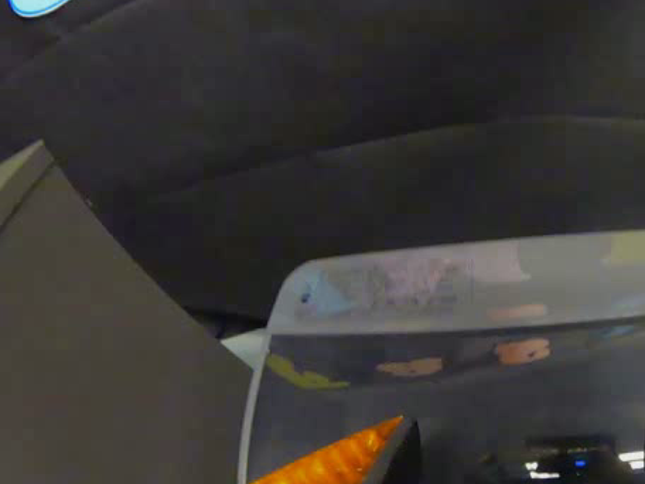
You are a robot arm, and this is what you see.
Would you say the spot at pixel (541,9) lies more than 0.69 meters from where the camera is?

No

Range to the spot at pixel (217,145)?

0.740 meters

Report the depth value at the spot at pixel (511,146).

0.641 meters

